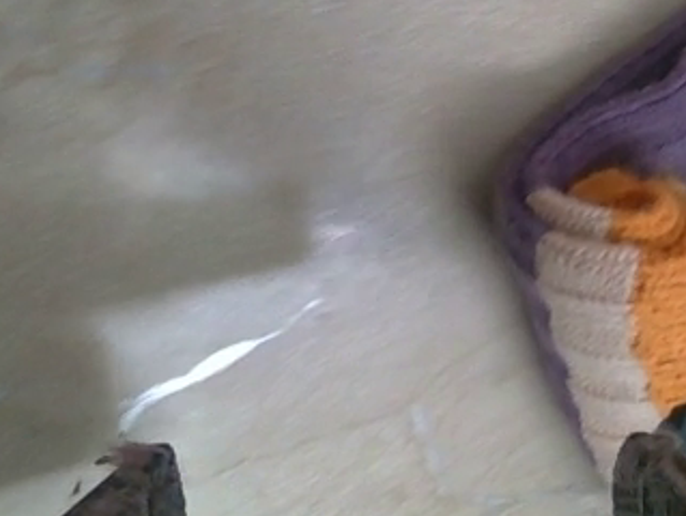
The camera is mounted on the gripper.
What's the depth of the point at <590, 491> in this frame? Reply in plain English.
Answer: From the viewpoint of this photo, the point at <590, 491> is 0.169 metres away.
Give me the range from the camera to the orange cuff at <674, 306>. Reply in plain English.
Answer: The distance from the camera to the orange cuff at <674, 306> is 0.110 metres.
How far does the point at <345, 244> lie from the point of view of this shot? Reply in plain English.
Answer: The camera sees the point at <345, 244> at a depth of 0.114 metres.
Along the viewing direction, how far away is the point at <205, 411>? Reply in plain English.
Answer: In camera coordinates, the point at <205, 411> has a depth of 0.113 metres.
